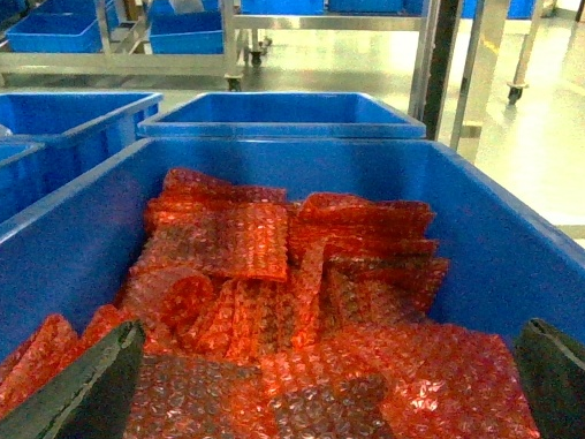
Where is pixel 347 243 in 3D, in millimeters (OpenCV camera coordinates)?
(53, 24, 454)

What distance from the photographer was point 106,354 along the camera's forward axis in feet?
0.270

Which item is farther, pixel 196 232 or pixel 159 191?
pixel 159 191

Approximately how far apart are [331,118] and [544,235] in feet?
2.438

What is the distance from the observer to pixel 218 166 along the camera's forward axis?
55.5 centimetres

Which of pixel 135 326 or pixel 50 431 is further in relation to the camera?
pixel 135 326

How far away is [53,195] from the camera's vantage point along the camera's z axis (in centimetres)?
34.3

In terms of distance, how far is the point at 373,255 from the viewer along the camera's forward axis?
45.5 cm

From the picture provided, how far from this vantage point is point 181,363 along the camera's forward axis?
274 mm

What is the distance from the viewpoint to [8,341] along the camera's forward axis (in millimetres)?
275

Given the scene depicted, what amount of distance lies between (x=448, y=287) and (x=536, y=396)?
1.213ft

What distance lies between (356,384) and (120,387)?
0.200m

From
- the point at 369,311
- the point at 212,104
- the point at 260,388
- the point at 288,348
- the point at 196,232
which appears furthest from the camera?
the point at 212,104

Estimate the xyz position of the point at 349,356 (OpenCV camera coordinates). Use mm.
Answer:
(35, 85, 284)

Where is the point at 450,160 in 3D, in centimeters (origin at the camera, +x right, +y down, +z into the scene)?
(16.3, -6.0, 47.7)

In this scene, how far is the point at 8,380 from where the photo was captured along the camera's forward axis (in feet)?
0.842

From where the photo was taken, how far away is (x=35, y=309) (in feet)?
0.992

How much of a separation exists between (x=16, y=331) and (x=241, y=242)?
0.202m

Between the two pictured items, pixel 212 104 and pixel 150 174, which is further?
pixel 212 104

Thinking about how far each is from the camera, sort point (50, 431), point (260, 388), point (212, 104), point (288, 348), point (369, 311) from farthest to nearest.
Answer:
1. point (212, 104)
2. point (369, 311)
3. point (288, 348)
4. point (260, 388)
5. point (50, 431)

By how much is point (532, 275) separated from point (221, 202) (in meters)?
0.319

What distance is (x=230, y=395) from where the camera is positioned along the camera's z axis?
25.9cm

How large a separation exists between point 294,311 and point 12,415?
0.295 m
